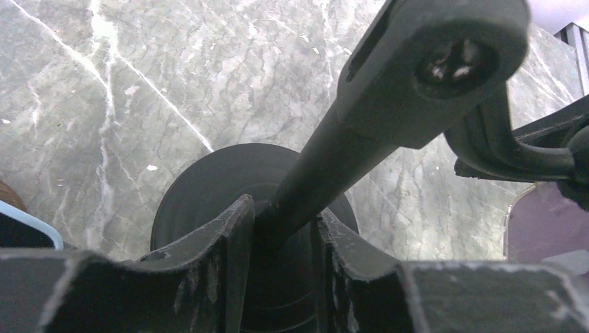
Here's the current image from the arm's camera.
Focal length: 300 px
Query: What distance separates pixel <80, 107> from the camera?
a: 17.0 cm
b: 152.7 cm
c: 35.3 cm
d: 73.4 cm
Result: a: 17.0 cm
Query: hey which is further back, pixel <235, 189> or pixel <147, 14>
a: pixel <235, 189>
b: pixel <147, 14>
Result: b: pixel <147, 14>
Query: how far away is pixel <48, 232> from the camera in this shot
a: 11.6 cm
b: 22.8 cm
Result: a: 11.6 cm
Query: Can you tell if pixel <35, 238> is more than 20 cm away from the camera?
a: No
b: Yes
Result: a: No
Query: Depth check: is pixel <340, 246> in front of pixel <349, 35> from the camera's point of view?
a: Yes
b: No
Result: a: Yes
